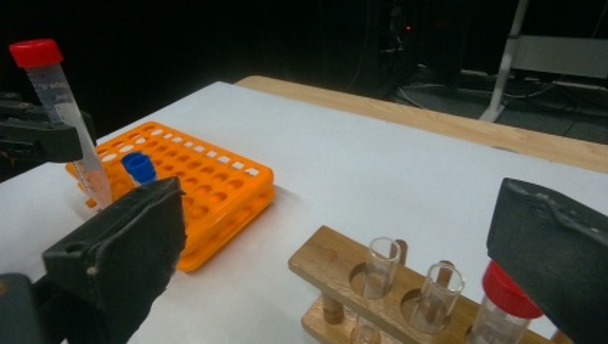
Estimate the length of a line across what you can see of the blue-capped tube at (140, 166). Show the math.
Real size ≈ 1.6 cm
Opposite edges: (130, 172), (151, 161)
Apparent size = sqrt((151 - 130)^2 + (172 - 161)^2) = 24 px
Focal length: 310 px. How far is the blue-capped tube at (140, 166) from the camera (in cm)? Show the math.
Distance from the camera = focal length * real size / apparent size = 310 * 1.6 / 24 = 20.7 cm
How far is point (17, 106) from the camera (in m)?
0.207
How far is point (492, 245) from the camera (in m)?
0.083
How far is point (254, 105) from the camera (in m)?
0.558
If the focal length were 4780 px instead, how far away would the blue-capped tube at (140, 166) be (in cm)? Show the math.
Distance from the camera = focal length * real size / apparent size = 4780 * 1.6 / 24 = 318.7 cm
